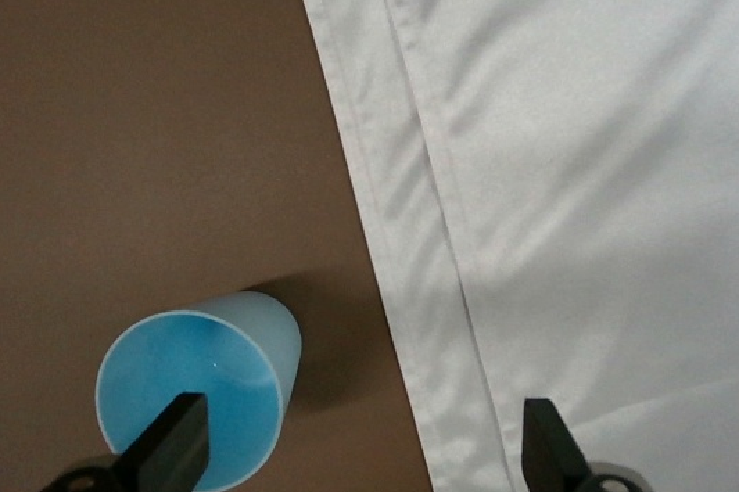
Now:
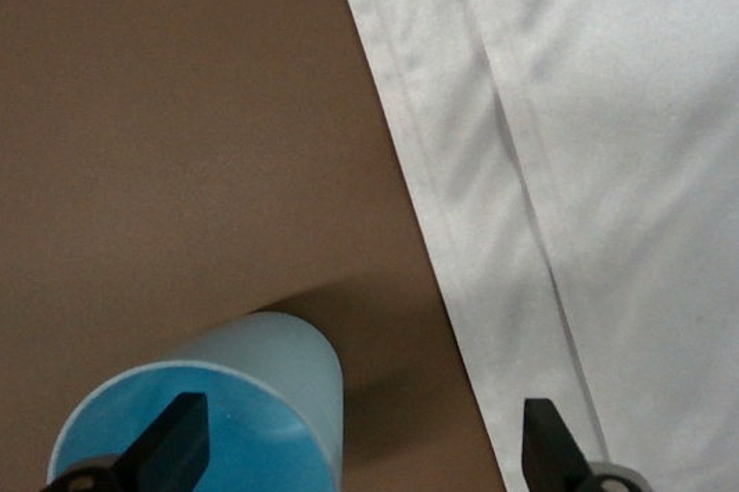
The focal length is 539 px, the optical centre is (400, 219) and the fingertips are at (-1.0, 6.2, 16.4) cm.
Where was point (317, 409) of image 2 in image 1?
[281, 365]
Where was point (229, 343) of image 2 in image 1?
[222, 309]
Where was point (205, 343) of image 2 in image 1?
[205, 307]
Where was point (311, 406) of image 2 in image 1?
[277, 363]
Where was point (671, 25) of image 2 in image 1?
[555, 102]
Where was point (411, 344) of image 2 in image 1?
[354, 321]
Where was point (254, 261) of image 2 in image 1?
[242, 253]
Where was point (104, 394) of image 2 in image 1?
[134, 333]
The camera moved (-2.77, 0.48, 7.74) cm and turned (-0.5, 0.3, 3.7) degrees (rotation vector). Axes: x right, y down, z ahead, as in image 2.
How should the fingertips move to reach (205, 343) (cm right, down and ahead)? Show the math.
Same point in image 1: (205, 307)
Lens distortion: small
With the camera's turn undone = (205, 307) rotated by (0.5, -0.3, -3.7) degrees = (208, 315)
Disparity in y = 315 − 343 = -28 px
Pixels from centre = 315 − 219 = 96 px
Depth = (focal length × move down − pixels from centre × move ahead) / disparity = (539 × 0.48 − 96 × 7.74) / (-28) = (258.72 − 743.04) / (-28) = -484.32 / (-28) = 17.3 cm
Right of the camera = (x − centre x) × depth / focal length = (205 − 400) × 17.3 / 539 = -6.3 cm
Down from the camera = (y − centre y) × depth / focal length = (343 − 219) × 17.3 / 539 = 4.0 cm
From the fingertips = (right, down, depth) − fingertips = (-6.3, 4.0, 17.3) − (-1.0, 6.2, 16.4) = (-5.3, -2.2, 0.9) cm
Between the fingers? no
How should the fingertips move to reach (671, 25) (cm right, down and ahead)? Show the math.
Same point in image 1: (555, 102)
Lens distortion: small
With the camera's turn undone = (555, 102) rotated by (0.5, -0.3, -3.7) degrees = (544, 88)
Disparity in x = 544 − 671 = -127 px
Pixels from centre = 544 − 400 = 144 px
Depth = (focal length × move right − pixels from centre × move ahead) / disparity = (539 × (-2.77) − 144 × 7.74) / (-127) = (-1493.03 − 1114.56) / (-127) = -2607.59 / (-127) = 20.5 cm
Right of the camera ≈ 10.4 cm
Down from the camera ≈ -7.5 cm
From the fingertips = (right, down, depth) − fingertips = (10.4, -7.5, 20.5) − (-1.0, 6.2, 16.4) = (11.4, -13.7, 4.1) cm
Between the fingers? no
